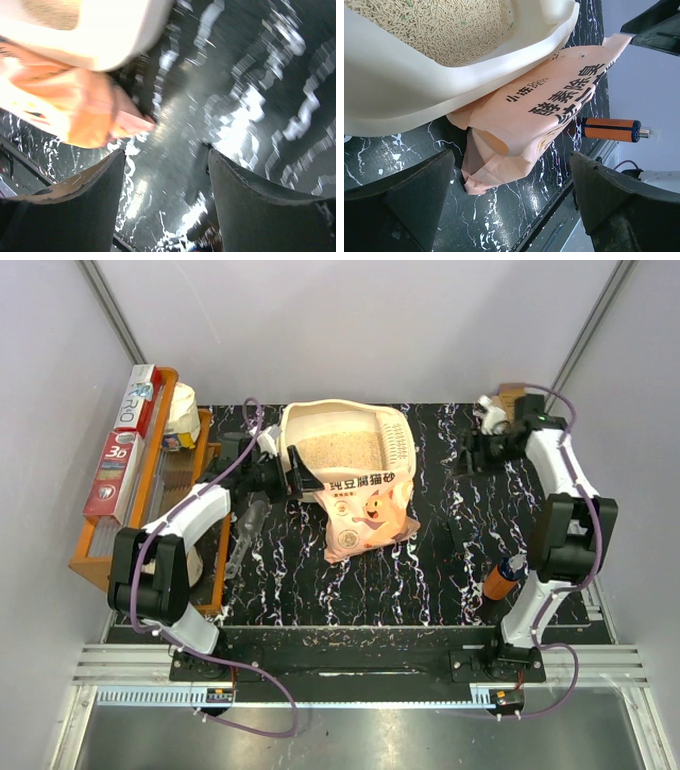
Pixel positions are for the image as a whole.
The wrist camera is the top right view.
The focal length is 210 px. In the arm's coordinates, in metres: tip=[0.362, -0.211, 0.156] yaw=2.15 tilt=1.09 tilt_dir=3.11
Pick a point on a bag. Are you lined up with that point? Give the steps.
Bag: pixel (543, 110)
Going straight down, the gripper lands at: (510, 154)
Error right in the picture ≈ 0.039 m
Error up in the picture ≈ 0.033 m
Picture right, in the arm's axes = (cos(yaw), sin(yaw)) = (cos(2.15), sin(2.15)) = (-0.547, 0.837)
Picture up, in the arm's axes = (-sin(yaw), cos(yaw)) = (-0.837, -0.547)
Move = error right * picture right + error up * picture up = 0.039 * (-0.547, 0.837) + 0.033 * (-0.837, -0.547) = (-0.049, 0.015) m
Target = tip + move = (0.362, -0.211) + (-0.049, 0.015) = (0.313, -0.196) m
Length of the move = sqrt((-0.049)^2 + 0.015^2) = 0.051 m
Lined up (within 0.02 m)? 0.051 >= 0.02, so no
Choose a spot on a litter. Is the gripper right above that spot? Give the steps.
Litter: pixel (438, 27)
Going straight down, the gripper lands at: (510, 154)
Error right in the picture ≈ 0.011 m (measured parallel to the ground, though from here the point appears left of the landing spot)
Error up in the picture ≈ 0.129 m
Picture right, in the arm's axes = (cos(yaw), sin(yaw)) = (cos(2.15), sin(2.15)) = (-0.547, 0.837)
Picture up, in the arm's axes = (-sin(yaw), cos(yaw)) = (-0.837, -0.547)
Move = error right * picture right + error up * picture up = 0.011 * (-0.547, 0.837) + 0.129 * (-0.837, -0.547) = (-0.114, -0.061) m
Target = tip + move = (0.362, -0.211) + (-0.114, -0.061) = (0.248, -0.272) m
Length of the move = sqrt((-0.114)^2 + (-0.061)^2) = 0.129 m
Lined up (within 0.02 m)? 0.129 >= 0.02, so no
